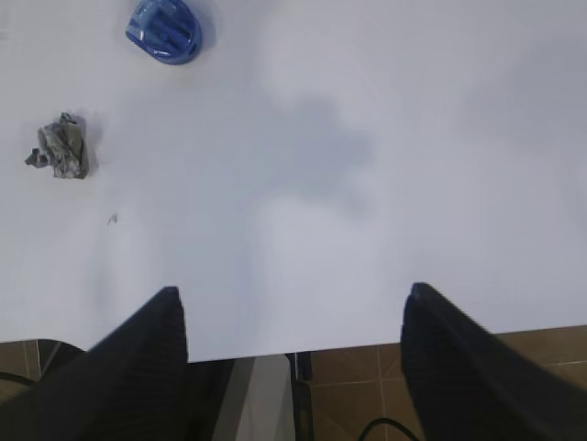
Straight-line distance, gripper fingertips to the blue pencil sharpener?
20.6 centimeters

